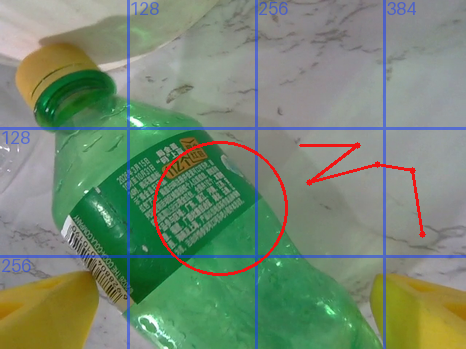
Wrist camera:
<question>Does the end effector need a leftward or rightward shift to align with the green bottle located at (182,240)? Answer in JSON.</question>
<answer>{"estimate": "left"}</answer>
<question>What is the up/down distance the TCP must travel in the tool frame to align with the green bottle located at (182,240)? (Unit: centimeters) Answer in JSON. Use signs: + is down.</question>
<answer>{"down_cm": -2.3}</answer>
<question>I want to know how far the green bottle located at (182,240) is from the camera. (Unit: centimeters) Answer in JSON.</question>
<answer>{"estimate_cm": 7.8}</answer>
